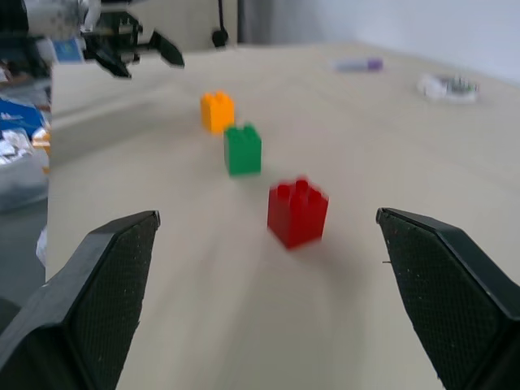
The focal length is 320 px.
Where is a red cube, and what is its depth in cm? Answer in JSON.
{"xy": [296, 213], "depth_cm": 21.2}
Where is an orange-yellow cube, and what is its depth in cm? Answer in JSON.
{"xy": [217, 106], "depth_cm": 37.2}
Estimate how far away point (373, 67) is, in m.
0.658
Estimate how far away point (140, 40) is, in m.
0.405
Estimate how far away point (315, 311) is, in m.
0.189
